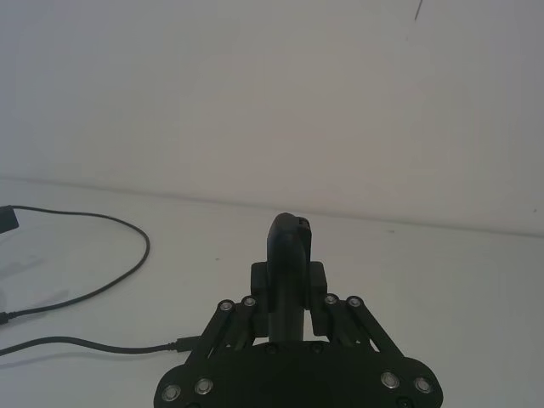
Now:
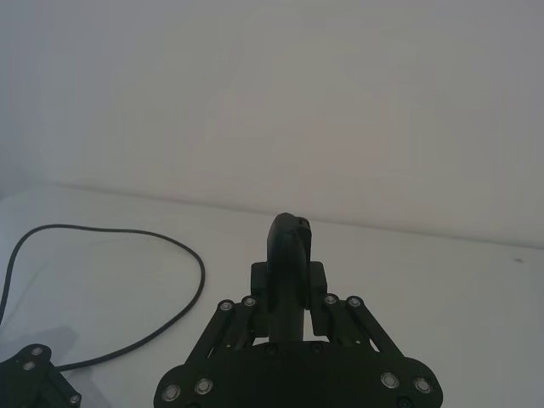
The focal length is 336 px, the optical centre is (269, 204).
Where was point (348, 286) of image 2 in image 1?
[263, 254]
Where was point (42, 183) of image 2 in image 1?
out of view
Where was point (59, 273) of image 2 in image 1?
[16, 247]
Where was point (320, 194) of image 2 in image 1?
[247, 186]
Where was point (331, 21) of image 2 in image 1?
[254, 50]
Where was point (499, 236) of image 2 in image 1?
[382, 221]
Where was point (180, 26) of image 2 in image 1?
[131, 42]
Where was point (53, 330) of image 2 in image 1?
[15, 289]
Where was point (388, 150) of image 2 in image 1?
[299, 151]
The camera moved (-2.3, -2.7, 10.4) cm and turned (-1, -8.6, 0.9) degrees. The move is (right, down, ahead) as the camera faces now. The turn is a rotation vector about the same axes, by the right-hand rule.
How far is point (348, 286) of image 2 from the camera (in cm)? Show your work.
Same point in image 1: (263, 254)
Lens distortion: small
Corrected for the turn = (263, 254) rotated by (1, 8.6, -0.9) degrees = (314, 248)
Shift in y = 248 - 286 = -38 px
Pixels from centre = 248 - 204 = 44 px
Depth = (focal length * move down - pixels from centre * move ahead) / shift = (336 * (-2.7) - 44 * 10.4) / (-38) = (-907.2 - 457.6) / (-38) = -1364.8 / (-38) = 35.9 cm
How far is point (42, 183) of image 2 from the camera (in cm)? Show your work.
Same point in image 1: out of view, so can't triangulate
Depth ≈ 61.6 cm
